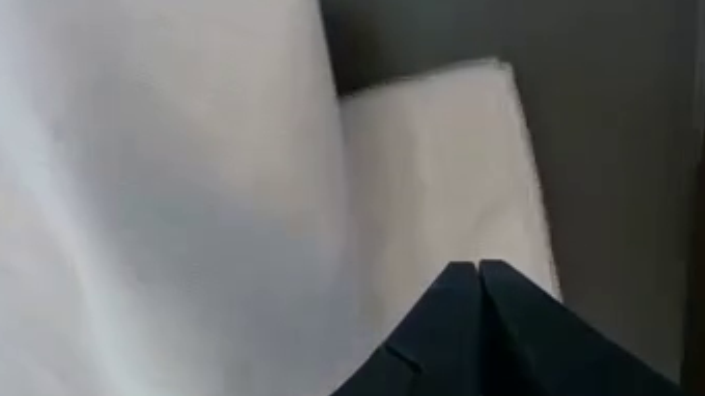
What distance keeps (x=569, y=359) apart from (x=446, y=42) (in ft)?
0.289

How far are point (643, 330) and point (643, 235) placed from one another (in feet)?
0.071

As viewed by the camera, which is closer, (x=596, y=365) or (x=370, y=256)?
(x=596, y=365)

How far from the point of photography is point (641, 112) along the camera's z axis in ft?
0.458

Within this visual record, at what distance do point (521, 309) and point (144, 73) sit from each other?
85mm

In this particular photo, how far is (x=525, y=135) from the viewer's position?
143 mm

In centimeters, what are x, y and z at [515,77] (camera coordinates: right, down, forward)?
(3.5, -2.6, 14.2)

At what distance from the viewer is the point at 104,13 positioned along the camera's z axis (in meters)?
0.128

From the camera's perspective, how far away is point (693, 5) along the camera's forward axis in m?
0.134

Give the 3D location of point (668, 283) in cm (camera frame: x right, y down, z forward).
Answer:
(7.0, 1.9, 14.4)

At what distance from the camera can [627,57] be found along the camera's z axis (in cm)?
13.8

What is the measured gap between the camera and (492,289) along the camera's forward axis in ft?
0.301

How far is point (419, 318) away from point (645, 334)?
8.8cm

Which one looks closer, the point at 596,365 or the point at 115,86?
the point at 596,365

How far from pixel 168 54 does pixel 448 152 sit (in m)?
0.061

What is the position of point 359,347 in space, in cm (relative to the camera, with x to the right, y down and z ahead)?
(0.2, 3.2, 14.4)

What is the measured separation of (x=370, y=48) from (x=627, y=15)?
55mm

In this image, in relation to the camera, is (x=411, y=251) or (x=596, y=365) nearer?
(x=596, y=365)

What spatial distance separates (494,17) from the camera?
0.140 meters

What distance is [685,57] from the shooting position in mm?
136

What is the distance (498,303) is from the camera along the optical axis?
8.6 cm
